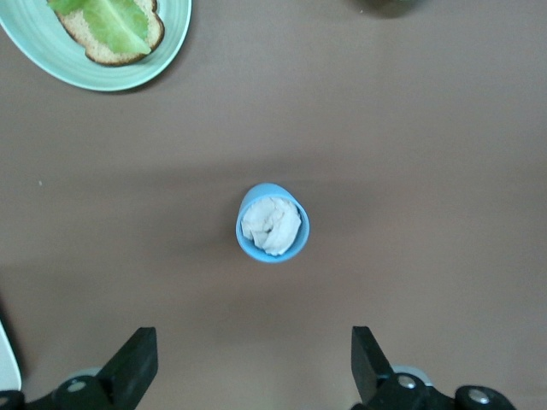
How far would the fingers have to move in a straight line to touch the cup seen at [267, 190] in centimetres? Close to 23.2 cm.
